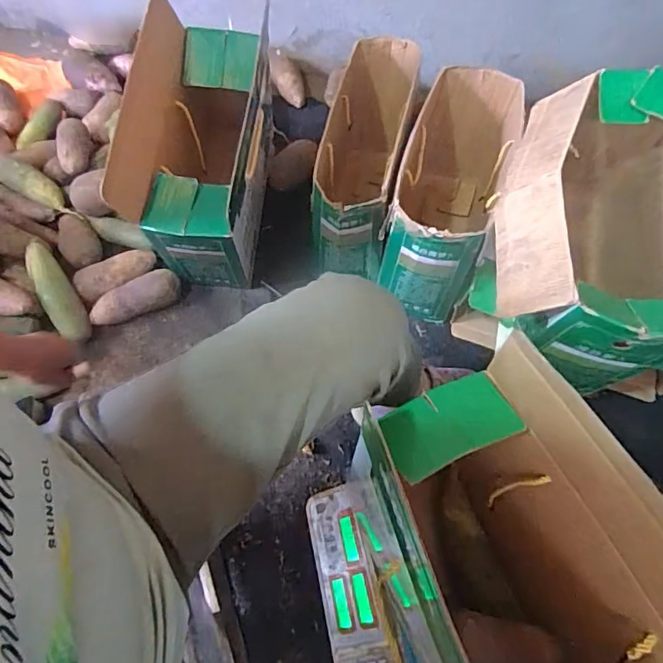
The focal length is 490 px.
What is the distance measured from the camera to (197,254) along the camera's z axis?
755 mm

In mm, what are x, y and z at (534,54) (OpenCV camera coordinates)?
(436, -600, 1038)

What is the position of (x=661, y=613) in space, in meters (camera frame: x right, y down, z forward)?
(0.246, 0.210, 0.402)

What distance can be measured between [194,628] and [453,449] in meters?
0.315

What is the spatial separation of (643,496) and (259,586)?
52.9cm

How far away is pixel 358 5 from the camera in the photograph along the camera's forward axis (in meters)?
1.035

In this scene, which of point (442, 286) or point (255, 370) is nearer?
point (255, 370)

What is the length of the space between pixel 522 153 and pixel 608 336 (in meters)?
0.279

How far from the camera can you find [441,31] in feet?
3.462

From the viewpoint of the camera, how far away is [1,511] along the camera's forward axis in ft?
0.844

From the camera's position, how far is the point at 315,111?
3.741ft

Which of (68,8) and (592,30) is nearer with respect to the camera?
(592,30)

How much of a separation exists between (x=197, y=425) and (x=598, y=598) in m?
0.387

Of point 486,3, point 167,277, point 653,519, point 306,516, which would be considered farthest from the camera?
point 486,3

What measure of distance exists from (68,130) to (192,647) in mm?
940

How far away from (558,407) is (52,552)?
378mm

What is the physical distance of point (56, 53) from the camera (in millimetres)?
1175

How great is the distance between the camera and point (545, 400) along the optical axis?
1.431 ft

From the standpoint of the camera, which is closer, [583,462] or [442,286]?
[583,462]

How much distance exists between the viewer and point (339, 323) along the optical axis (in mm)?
391

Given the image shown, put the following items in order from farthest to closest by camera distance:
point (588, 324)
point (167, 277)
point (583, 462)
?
point (167, 277)
point (588, 324)
point (583, 462)

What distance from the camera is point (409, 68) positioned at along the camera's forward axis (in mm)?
899

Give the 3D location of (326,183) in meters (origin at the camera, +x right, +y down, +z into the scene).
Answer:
(-0.009, -0.257, 0.833)
